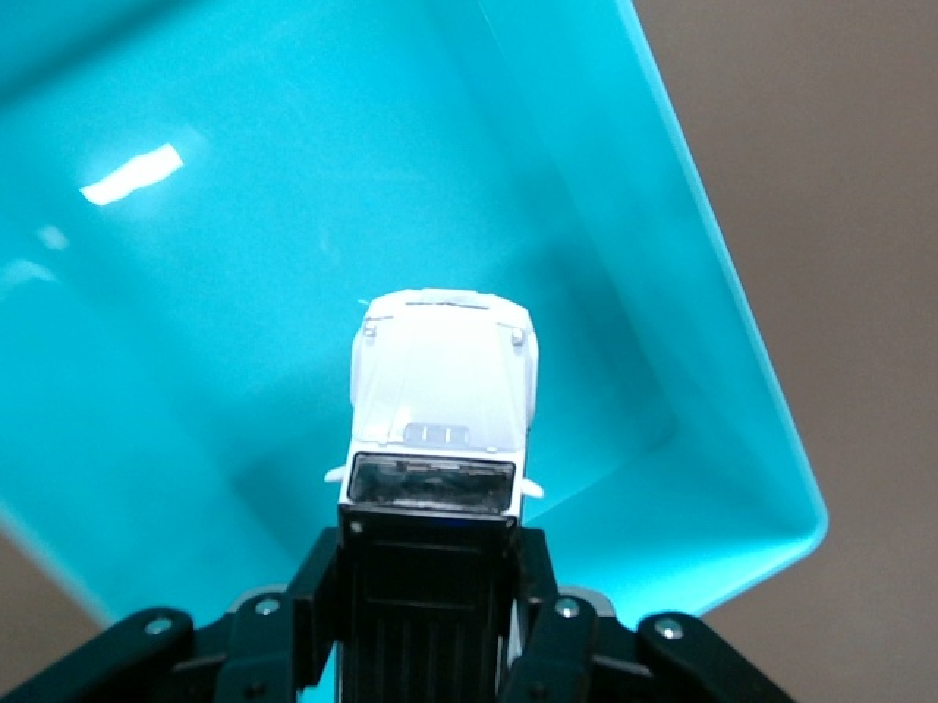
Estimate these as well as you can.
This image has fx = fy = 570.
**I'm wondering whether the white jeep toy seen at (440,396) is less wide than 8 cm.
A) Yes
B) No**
A) Yes

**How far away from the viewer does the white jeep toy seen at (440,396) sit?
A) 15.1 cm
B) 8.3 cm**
A) 15.1 cm

